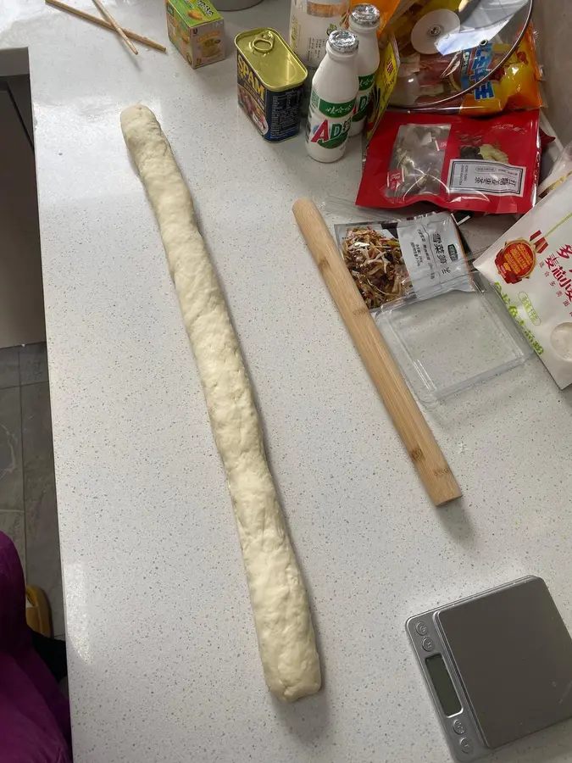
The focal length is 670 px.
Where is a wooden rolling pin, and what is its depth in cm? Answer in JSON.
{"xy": [376, 356], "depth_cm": 67.1}
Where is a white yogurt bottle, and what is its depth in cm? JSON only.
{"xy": [333, 98], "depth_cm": 70.0}
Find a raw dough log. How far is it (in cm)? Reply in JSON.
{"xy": [231, 419], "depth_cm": 62.8}
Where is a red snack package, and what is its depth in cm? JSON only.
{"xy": [452, 162], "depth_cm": 74.5}
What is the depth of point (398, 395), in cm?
65.5
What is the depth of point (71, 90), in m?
0.801
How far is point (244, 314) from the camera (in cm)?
70.2
